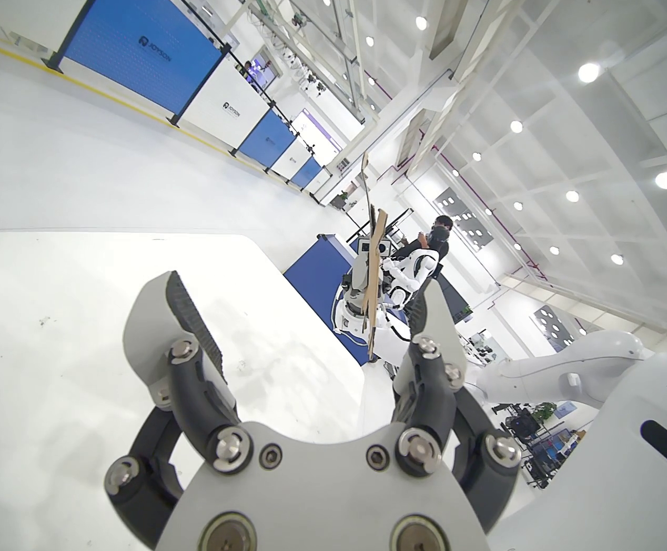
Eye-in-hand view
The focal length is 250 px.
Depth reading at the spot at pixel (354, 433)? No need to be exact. Roughly 0.5 m.
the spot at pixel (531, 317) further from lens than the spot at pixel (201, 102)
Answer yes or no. yes
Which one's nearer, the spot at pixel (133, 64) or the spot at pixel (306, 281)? It's the spot at pixel (306, 281).
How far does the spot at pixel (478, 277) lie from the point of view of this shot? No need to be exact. Roughly 6.5 m from the viewpoint.
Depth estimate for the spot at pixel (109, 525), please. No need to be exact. It's about 0.2 m away.
